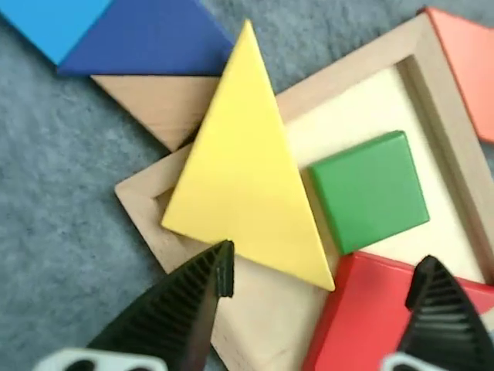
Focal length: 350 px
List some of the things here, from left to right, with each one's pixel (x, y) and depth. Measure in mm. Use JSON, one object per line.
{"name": "light blue block", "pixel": [55, 27], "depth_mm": 106}
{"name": "dark blue triangle block", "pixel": [132, 37], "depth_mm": 109}
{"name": "brown wooden triangle block", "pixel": [170, 108], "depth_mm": 114}
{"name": "yellow triangle block", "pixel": [240, 182], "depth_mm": 110}
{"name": "red block", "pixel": [364, 321], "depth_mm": 133}
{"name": "green square block", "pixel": [369, 192], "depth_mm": 122}
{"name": "wooden tray", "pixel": [403, 79], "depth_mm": 125}
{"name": "orange block", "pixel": [468, 46], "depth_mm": 119}

